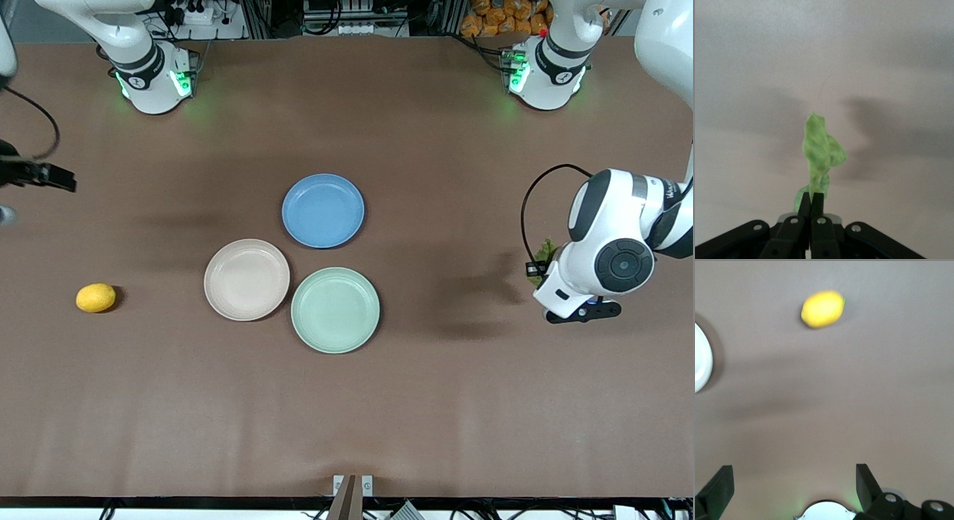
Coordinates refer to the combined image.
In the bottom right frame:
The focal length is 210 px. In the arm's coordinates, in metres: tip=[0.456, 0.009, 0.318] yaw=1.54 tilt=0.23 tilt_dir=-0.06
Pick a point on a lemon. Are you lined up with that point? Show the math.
Lemon: pixel (822, 309)
Going straight down, the gripper lands at: (803, 367)
Error right in the picture: about 0.039 m
Error up in the picture: about 0.123 m
Picture right, in the arm's axes = (cos(yaw), sin(yaw)) = (cos(1.54), sin(1.54)) = (0.031, 1.000)
Picture up, in the arm's axes = (-sin(yaw), cos(yaw)) = (-1.000, 0.031)
Move = error right * picture right + error up * picture up = 0.039 * (0.031, 1.000) + 0.123 * (-1.000, 0.031) = (-0.122, 0.043) m
New position = tip + move = (0.456, 0.009) + (-0.122, 0.043) = (0.334, 0.052) m
Length of the move = sqrt((-0.122)^2 + 0.043^2) = 0.129 m
Lined up (within 0.02 m)? 0.129 >= 0.02, so no
